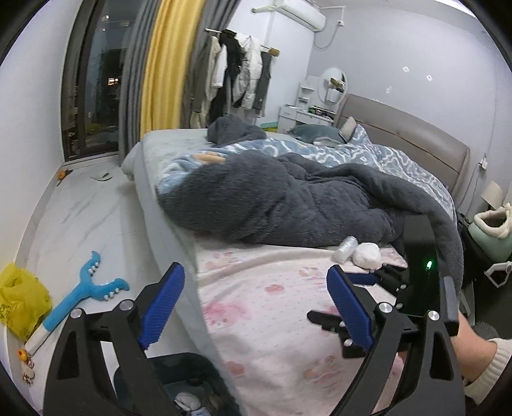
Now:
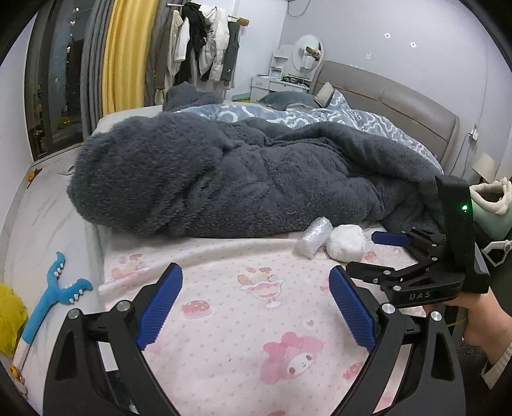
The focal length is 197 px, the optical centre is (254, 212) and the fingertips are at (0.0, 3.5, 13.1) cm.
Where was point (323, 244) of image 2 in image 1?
[350, 255]
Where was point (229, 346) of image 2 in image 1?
[298, 312]
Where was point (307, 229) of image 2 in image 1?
[340, 244]
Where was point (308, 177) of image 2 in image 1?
[342, 208]
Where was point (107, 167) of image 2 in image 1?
[223, 188]
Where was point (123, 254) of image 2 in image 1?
[216, 252]
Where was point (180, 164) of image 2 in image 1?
[269, 193]
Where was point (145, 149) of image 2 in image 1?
[251, 181]
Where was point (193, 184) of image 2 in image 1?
[273, 207]
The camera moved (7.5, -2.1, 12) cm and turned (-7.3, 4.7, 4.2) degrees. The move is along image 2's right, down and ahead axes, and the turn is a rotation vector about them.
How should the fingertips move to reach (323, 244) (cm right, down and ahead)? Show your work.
In image 1: (350, 255)
Lens distortion: too large to triangulate
Depth by eye ≈ 29.8 cm
Right of the camera ≈ 11.0 cm
Down from the camera ≈ 5.1 cm
Offset = (right, down, depth) - fingertips = (11.0, 5.1, 29.8) - (0.0, 3.5, 13.1) = (11.0, 1.6, 16.7) cm
Would closing now pinch that exact spot? no
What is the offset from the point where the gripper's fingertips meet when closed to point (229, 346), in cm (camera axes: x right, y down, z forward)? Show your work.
In image 1: (298, 312)
Lens distortion: too large to triangulate
Depth by eye ≈ 15.5 cm
Right of the camera ≈ -2.3 cm
Down from the camera ≈ 12.8 cm
Offset = (right, down, depth) - fingertips = (-2.3, 12.8, 15.5) - (0.0, 3.5, 13.1) = (-2.3, 9.3, 2.4) cm
Would closing now pinch that exact spot? no
